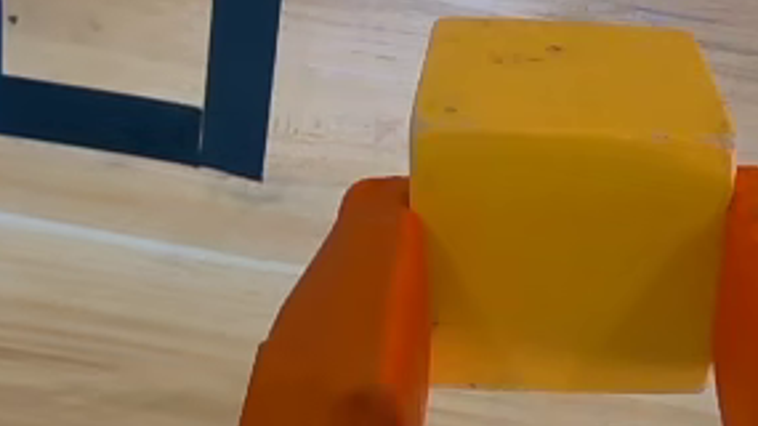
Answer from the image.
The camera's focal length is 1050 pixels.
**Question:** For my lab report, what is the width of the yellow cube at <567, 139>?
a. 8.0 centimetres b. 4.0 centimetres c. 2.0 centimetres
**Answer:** b.

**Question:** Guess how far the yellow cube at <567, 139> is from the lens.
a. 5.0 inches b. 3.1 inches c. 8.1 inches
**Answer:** a.

